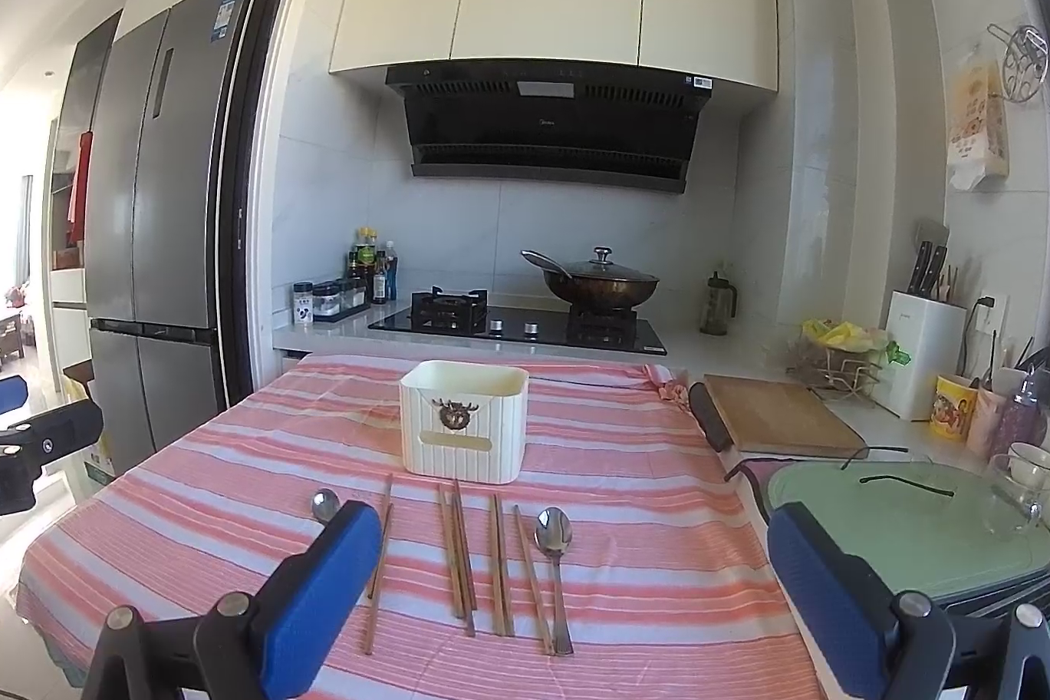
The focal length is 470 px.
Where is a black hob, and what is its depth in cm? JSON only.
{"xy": [463, 315], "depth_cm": 127.5}
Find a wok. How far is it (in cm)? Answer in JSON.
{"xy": [595, 285], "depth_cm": 117.1}
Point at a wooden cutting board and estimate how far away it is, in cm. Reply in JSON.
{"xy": [765, 416], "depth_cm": 70.8}
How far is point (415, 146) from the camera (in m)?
1.349
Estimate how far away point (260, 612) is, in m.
0.064
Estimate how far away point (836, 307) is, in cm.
106.4
